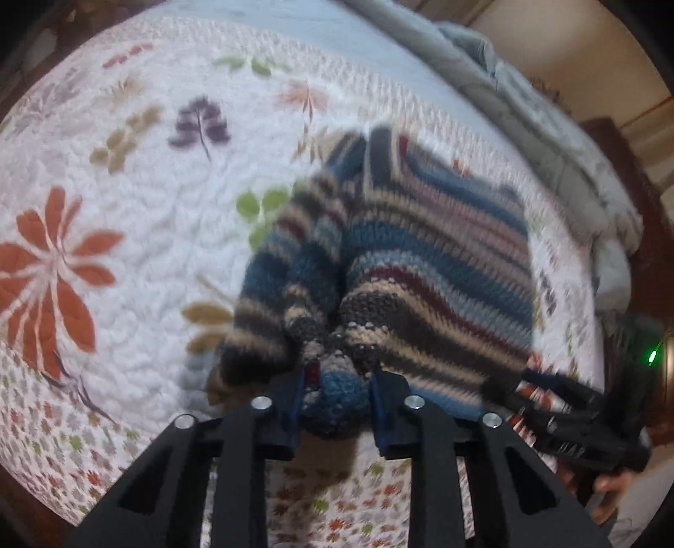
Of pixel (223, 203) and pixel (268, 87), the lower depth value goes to pixel (223, 203).
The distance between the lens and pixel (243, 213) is eight inches.
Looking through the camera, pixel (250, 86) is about nine inches away.
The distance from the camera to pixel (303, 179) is nine inches.
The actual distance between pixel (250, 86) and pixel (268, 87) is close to one inch.
